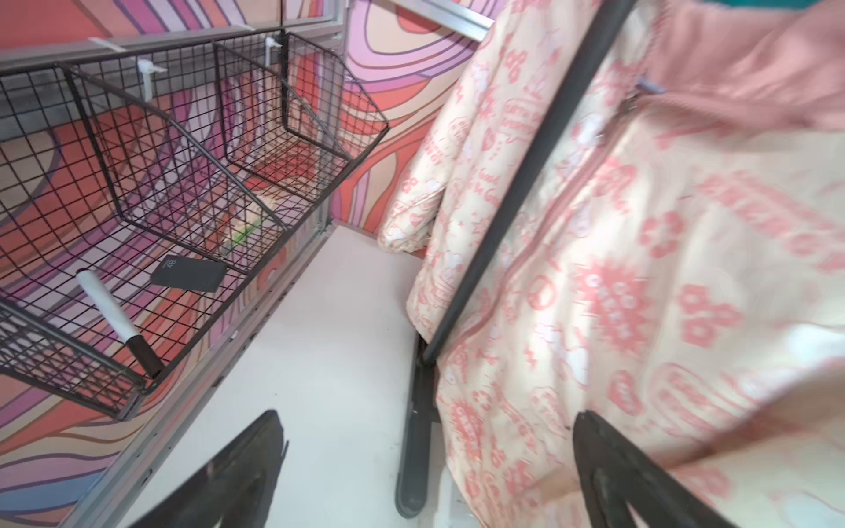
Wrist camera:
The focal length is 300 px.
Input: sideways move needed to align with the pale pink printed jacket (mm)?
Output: right by 152
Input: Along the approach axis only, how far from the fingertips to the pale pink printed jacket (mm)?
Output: 96
